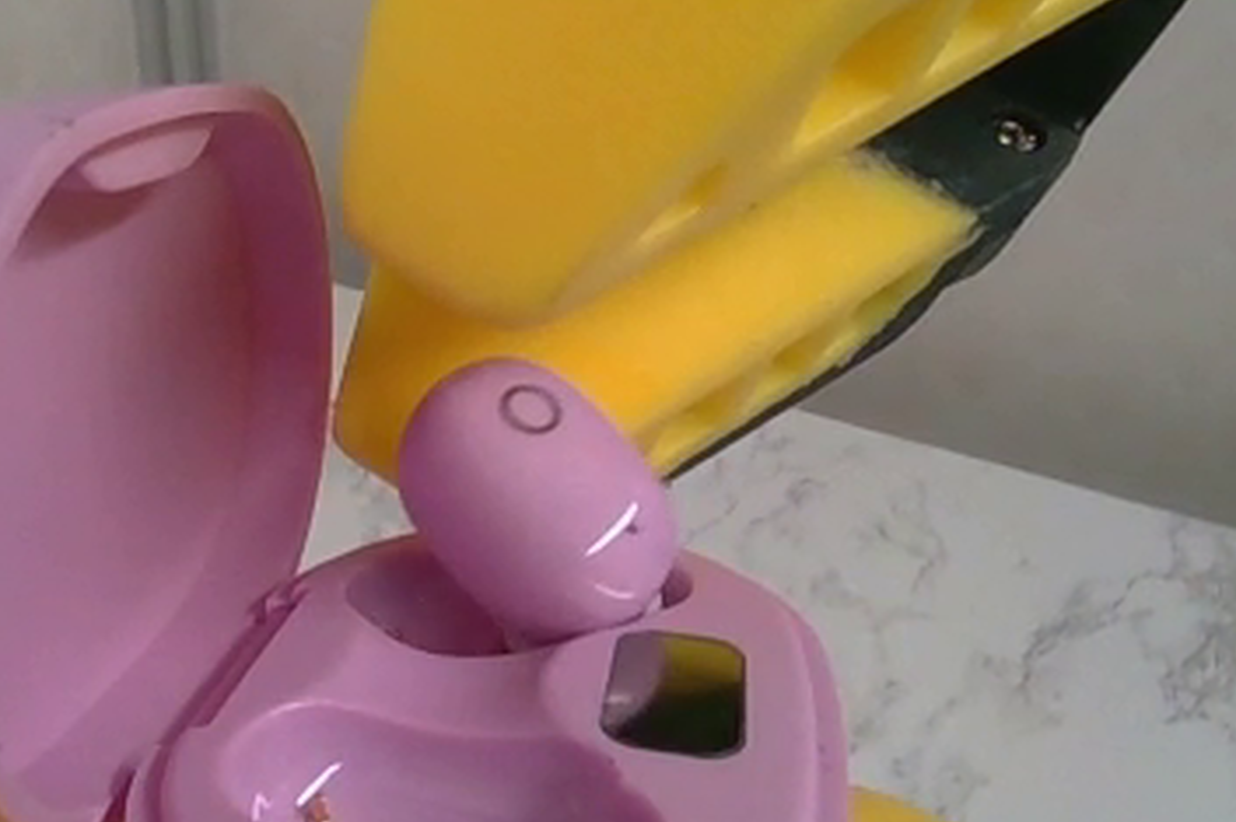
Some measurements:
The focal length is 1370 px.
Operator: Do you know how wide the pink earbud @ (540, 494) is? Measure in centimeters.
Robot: About 2.0 centimeters
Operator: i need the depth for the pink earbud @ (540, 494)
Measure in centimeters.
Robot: About 8.6 centimeters
